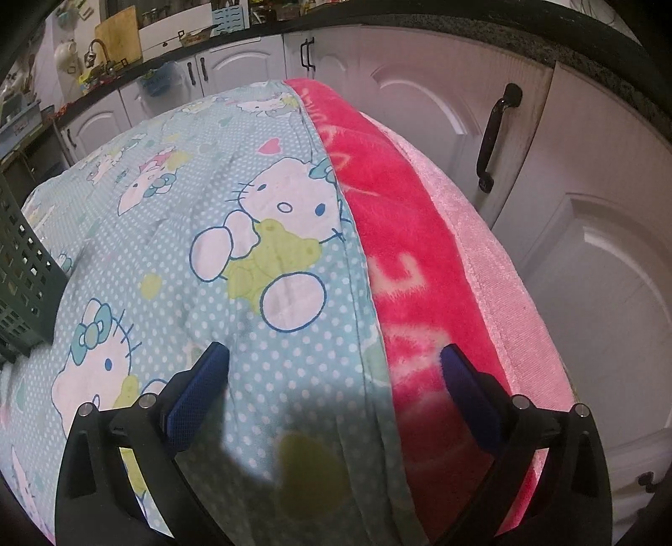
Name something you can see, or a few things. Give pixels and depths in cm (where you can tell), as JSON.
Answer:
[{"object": "pink blanket", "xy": [402, 234], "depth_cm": 13.6}, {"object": "blue cloth", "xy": [209, 251], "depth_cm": 12.8}, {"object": "basket", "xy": [21, 269]}]

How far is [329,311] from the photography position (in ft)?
0.358

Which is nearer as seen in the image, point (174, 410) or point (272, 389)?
point (174, 410)

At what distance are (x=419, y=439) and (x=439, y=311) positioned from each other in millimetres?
58

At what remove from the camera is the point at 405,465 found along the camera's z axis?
0.240 ft

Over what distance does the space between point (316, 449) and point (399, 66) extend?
441 millimetres

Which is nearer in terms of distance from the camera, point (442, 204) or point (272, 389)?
point (272, 389)

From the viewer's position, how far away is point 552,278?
18.0cm

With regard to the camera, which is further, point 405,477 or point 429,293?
point 429,293

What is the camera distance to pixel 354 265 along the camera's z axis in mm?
123

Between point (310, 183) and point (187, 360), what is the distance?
0.122 meters

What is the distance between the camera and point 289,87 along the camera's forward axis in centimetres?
33.5

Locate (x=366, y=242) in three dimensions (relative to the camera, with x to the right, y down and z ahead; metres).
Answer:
(0.017, -0.018, 0.131)

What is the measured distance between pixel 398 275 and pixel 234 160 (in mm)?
164

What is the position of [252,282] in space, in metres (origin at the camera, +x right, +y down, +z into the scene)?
(-0.038, 0.003, 0.116)

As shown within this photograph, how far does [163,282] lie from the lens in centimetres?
11.8

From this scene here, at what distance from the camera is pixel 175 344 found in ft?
0.324

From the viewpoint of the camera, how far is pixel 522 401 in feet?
0.197
